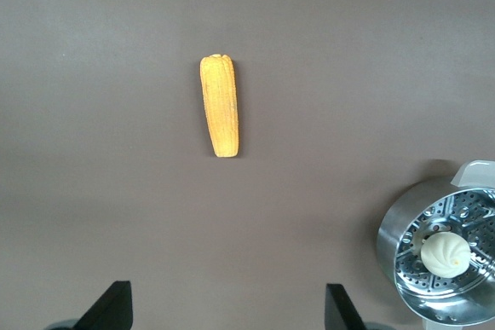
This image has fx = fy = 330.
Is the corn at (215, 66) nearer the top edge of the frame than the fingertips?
Yes.

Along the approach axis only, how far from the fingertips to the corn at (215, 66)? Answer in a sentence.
Projected onto the approach axis, the distance from the fingertips to the corn at (215, 66) comes to 33.8cm.

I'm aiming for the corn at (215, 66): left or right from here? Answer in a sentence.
Relative to the gripper, the corn at (215, 66) is on the left.

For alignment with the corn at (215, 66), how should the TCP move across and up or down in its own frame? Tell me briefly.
It's 4.1cm left and 17.3cm up in the gripper's frame.

